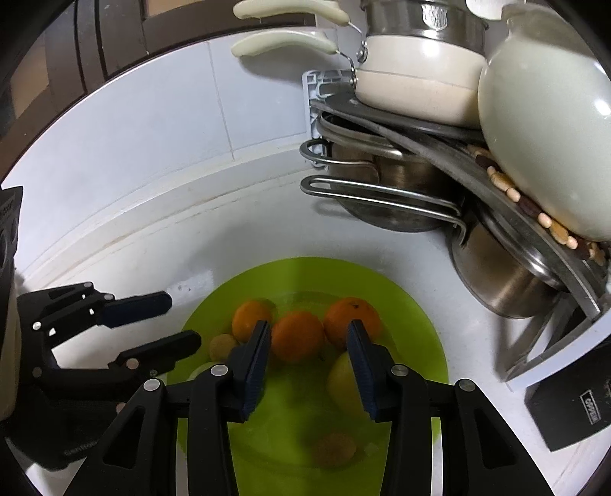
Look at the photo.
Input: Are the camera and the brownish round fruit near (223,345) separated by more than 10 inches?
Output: No
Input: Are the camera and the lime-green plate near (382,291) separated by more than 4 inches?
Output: Yes
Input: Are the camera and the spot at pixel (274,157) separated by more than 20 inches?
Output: No
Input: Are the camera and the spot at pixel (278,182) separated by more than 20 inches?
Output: No
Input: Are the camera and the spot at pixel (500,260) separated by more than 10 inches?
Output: No
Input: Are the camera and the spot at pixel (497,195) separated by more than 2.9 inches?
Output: Yes
